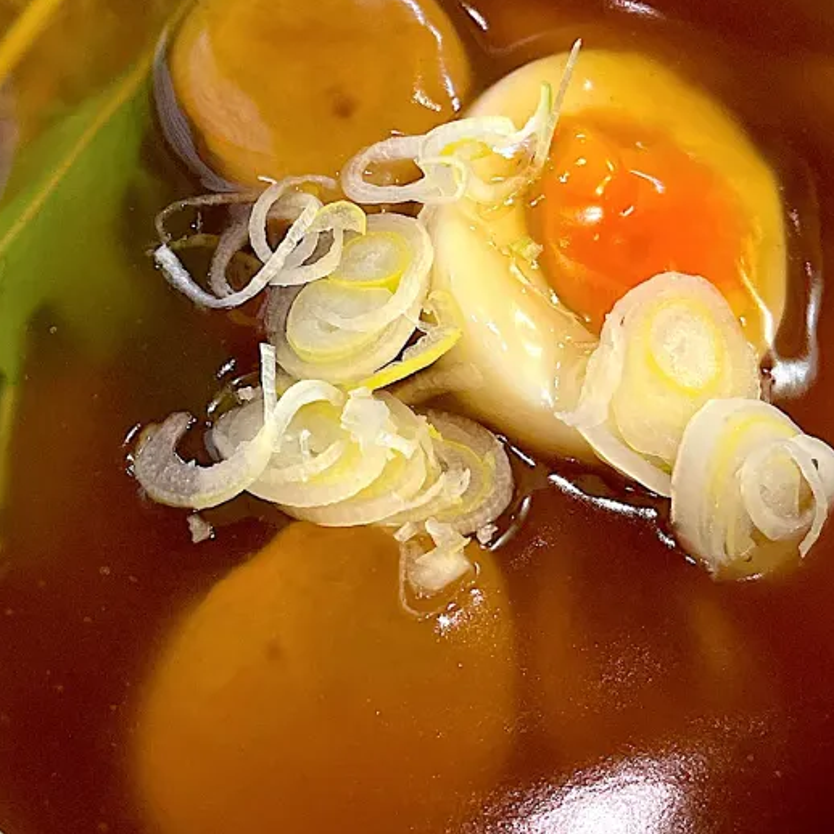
### Determine the physical width of the sliced green onion located at x=660, y=374. In mm, please.
19 millimeters

### Do you know how wide the soft-boiled egg half located at x=601, y=234 is?
A) 45 millimeters B) 81 millimeters
A)

### For the egg white located at x=514, y=287, is its width over 100 millimeters?
A) Yes B) No
B)

